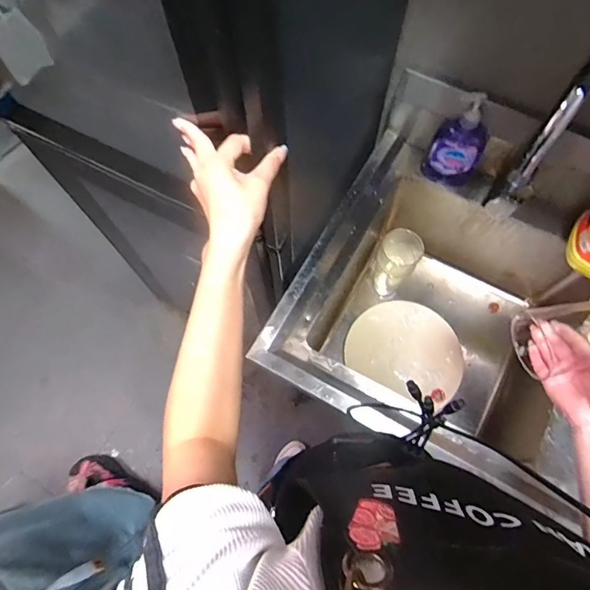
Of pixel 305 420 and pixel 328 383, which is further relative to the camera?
pixel 305 420

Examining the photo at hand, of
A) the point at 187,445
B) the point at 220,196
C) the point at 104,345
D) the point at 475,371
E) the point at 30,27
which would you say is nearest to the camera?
the point at 187,445

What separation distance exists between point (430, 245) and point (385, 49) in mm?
474

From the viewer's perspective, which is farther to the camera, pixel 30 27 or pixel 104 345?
pixel 30 27

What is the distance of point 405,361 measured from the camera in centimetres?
95.2

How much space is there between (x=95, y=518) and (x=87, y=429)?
67.2 centimetres

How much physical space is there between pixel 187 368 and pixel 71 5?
2412mm

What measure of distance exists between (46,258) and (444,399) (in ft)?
5.774

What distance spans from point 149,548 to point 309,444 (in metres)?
1.264

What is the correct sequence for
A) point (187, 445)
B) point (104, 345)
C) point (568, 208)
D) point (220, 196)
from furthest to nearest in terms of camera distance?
1. point (104, 345)
2. point (568, 208)
3. point (220, 196)
4. point (187, 445)

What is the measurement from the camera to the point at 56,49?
2062 millimetres

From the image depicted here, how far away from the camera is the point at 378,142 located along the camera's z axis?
886 mm

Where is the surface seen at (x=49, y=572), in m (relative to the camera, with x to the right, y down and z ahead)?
(-0.390, 0.441, 0.665)

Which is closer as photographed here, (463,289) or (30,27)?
(463,289)

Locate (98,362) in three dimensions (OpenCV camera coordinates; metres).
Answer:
(-0.767, 0.264, 1.631)

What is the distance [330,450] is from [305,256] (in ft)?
1.231

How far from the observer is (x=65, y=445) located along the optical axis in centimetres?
146.5

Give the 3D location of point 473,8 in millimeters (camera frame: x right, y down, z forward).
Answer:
(297, -476, 696)

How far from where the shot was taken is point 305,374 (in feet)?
2.302

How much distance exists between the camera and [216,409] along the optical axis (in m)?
0.388

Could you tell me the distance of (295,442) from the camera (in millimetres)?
1434

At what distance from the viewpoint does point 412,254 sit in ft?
3.006

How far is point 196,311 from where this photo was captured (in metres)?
0.405
